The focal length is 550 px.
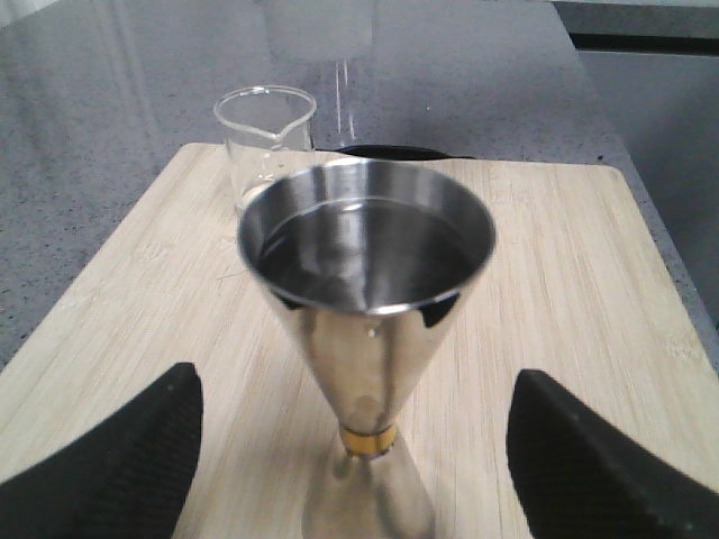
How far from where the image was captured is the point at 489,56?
21.73 inches

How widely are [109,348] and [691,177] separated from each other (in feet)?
2.92

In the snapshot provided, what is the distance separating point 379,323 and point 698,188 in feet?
3.10

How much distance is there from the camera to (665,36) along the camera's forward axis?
0.72 m

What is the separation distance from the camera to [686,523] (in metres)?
0.07

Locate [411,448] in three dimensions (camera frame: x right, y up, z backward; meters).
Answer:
(0.018, -0.070, -0.194)

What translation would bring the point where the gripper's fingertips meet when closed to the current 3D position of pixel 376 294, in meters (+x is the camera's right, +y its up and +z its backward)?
(0.004, 0.022, -0.006)

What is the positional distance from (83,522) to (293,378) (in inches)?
6.05

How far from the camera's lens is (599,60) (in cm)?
76.2

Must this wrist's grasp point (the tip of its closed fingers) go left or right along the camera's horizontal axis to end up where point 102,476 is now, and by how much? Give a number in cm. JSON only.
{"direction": "left", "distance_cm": 3.3}

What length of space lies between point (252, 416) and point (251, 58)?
432 mm

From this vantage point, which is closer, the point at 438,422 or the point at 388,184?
the point at 388,184

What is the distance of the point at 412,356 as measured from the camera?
0.333 ft

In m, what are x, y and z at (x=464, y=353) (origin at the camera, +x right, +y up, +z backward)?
(0.043, -0.044, -0.228)

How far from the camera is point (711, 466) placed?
0.19 m

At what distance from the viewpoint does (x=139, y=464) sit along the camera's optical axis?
83 mm

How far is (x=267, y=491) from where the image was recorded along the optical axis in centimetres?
18.2

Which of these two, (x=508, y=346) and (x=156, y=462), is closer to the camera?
(x=156, y=462)

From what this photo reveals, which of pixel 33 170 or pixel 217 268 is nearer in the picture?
pixel 217 268

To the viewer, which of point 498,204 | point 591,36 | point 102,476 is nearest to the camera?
point 102,476

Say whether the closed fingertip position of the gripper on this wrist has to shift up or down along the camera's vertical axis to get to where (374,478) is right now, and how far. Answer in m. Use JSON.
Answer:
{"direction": "down", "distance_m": 0.032}

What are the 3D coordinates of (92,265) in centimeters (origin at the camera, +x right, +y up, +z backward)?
(-12.9, -0.9, -27.0)

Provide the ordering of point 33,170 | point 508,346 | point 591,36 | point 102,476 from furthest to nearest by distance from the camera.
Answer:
1. point 591,36
2. point 33,170
3. point 508,346
4. point 102,476

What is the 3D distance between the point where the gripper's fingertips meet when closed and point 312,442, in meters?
0.09

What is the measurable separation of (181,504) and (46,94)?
47.9cm

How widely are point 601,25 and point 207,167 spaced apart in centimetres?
60.4

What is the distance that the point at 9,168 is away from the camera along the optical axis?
1.248 ft
